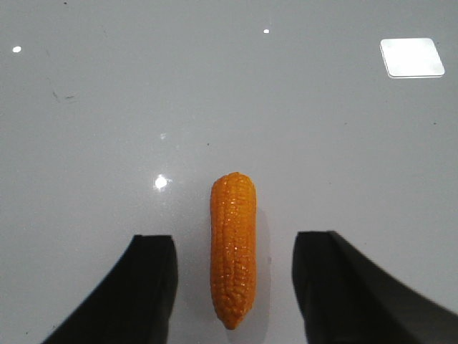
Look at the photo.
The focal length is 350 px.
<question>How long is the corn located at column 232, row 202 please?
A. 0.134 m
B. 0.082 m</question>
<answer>A</answer>
